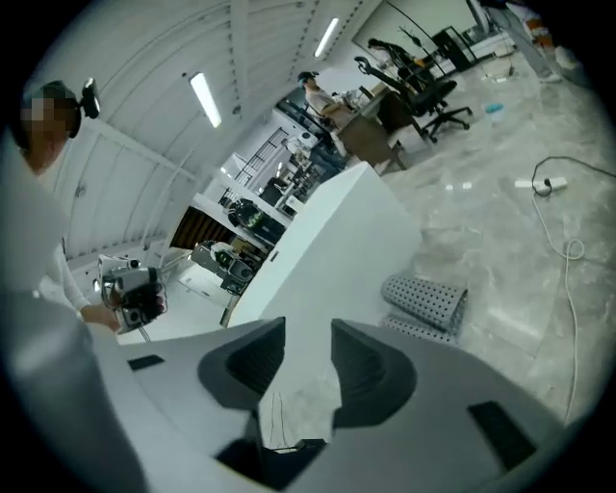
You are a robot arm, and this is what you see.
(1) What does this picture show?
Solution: A tilted fisheye view from a gripper shows a large workshop or office space with a shiny floor, a white box-like surface, desks, office chairs and several people.
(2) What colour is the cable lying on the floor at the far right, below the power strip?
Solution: White
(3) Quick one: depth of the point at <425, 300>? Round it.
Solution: Looks like 19 in.
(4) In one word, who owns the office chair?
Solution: Unknown
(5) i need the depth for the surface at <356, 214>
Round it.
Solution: Maybe 23 in.
